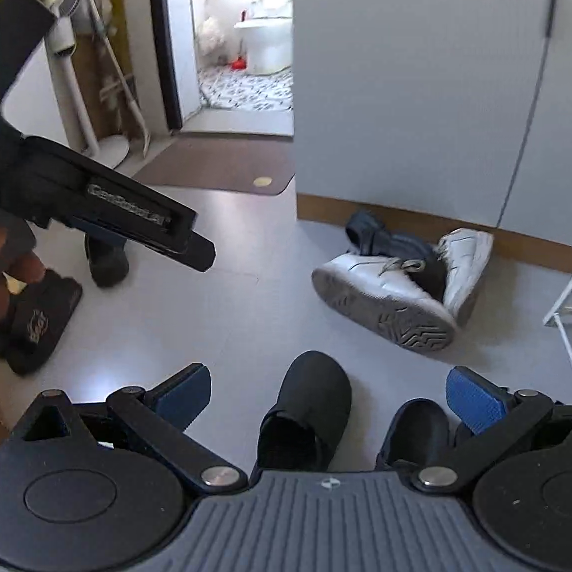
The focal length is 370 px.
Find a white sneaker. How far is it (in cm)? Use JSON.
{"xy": [372, 291], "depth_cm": 66.1}
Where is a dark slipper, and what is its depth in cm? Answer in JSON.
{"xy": [300, 435], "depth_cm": 50.1}
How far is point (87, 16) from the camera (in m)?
0.857
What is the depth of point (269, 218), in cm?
95.8
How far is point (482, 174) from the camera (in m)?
0.731
